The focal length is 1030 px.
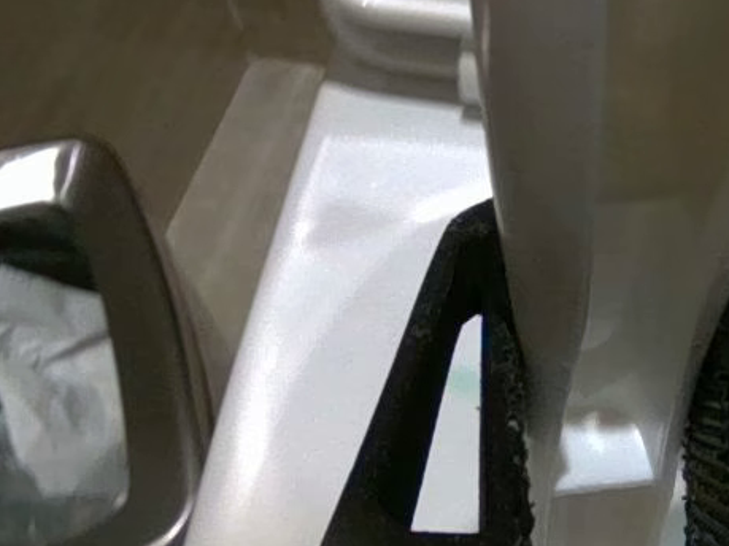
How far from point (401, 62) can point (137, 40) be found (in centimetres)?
47.8

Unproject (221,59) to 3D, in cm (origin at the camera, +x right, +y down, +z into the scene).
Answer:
(-10.9, -16.8, 83.1)

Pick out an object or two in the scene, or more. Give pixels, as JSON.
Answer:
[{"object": "toilet brush", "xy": [653, 62]}]

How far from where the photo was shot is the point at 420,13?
284 mm

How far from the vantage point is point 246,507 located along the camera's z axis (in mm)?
255

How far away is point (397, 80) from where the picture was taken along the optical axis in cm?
31.5

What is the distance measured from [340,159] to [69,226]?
22.2 cm

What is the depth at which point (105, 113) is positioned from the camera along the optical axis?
0.723 meters

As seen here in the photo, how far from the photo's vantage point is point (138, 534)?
1.257 ft

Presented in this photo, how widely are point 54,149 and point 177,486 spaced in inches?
7.20

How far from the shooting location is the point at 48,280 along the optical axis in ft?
1.754

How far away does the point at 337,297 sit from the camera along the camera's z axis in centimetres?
28.3

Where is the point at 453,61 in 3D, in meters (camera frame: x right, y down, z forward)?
(0.027, -0.061, 0.297)

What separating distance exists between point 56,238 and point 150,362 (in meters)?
0.110

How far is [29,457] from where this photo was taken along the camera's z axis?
1.603 feet
